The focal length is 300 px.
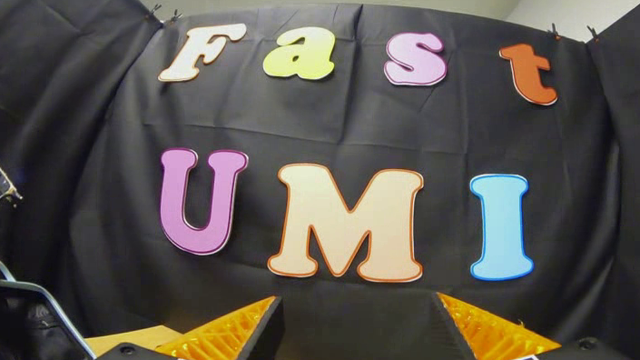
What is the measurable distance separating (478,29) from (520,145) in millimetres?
511

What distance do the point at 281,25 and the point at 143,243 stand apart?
89.7 cm

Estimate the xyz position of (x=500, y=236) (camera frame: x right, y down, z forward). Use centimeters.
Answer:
(42.4, 16.1, 58.6)

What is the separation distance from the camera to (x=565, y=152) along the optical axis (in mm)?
616

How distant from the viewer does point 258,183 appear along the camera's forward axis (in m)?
0.691

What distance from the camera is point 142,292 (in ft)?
2.141

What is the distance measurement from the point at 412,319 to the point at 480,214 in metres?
0.325

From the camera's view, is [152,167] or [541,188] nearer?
[541,188]

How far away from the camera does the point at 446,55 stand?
0.768 metres

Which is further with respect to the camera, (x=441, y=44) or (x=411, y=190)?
(x=441, y=44)

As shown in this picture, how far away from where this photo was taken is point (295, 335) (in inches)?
23.13

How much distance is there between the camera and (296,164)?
0.701m

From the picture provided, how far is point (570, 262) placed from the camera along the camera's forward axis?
20.96 inches

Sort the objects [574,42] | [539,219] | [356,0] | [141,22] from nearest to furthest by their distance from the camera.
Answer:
[539,219] → [574,42] → [141,22] → [356,0]

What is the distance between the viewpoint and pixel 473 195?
634mm

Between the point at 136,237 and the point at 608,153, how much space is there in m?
1.441

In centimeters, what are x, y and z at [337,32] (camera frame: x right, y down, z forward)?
(4.2, -54.4, 83.7)
